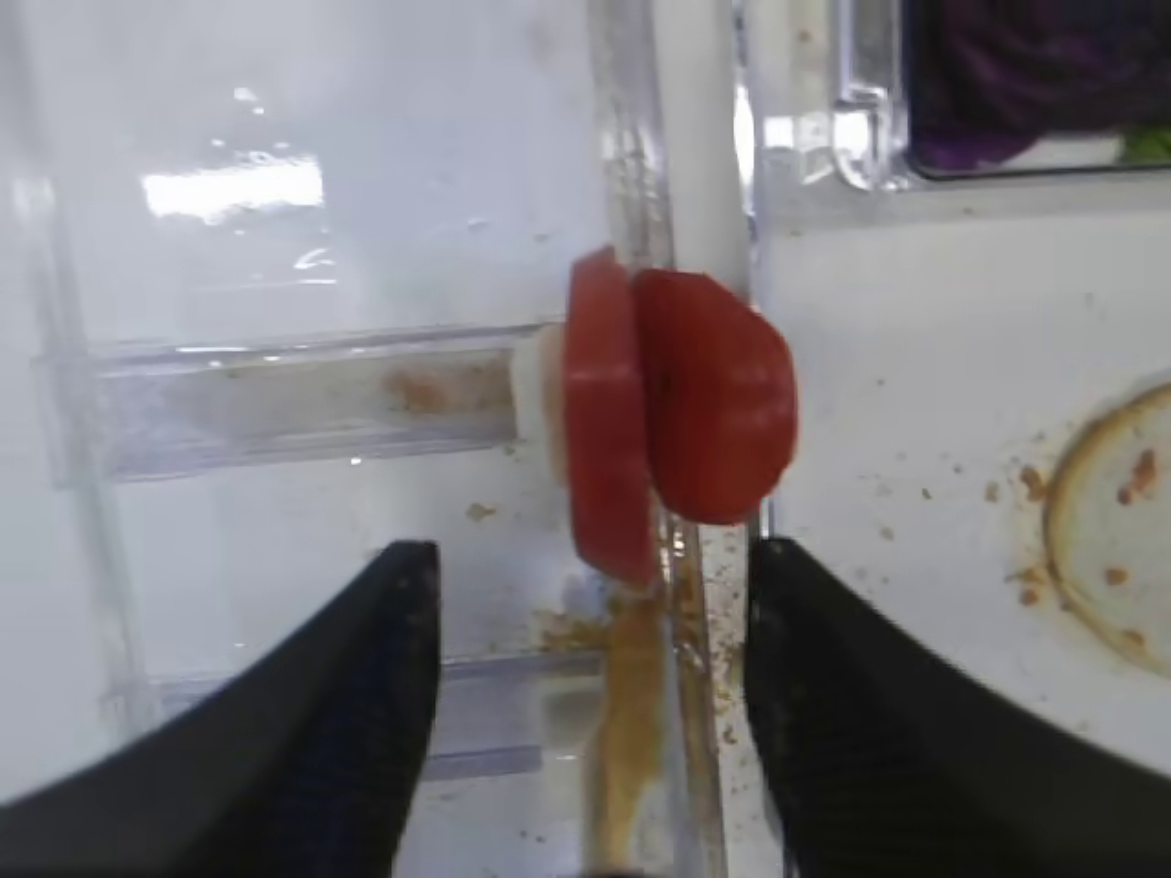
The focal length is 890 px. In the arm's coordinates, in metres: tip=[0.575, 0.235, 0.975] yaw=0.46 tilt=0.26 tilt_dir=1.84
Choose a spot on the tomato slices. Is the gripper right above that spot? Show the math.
Tomato slices: pixel (677, 412)
Where the gripper would land: (572, 481)
Gap right in the picture ≈ 0.025 m
Gap up in the picture ≈ 0.014 m
Picture right, in the arm's axes = (cos(yaw), sin(yaw)) = (cos(0.46), sin(0.46)) = (0.896, 0.444)
Picture up, in the arm's axes = (-sin(yaw), cos(yaw)) = (-0.444, 0.896)
Move = gap right * picture right + gap up * picture up = 0.025 * (0.896, 0.444) + 0.014 * (-0.444, 0.896) = (0.016, 0.024) m
Goal = tip + move = (0.575, 0.235) + (0.016, 0.024) = (0.591, 0.259) m
Distance to move = sqrt(0.016^2 + 0.024^2) = 0.029 m
Lined up (within 0.02 m)? 0.029 >= 0.02, so no
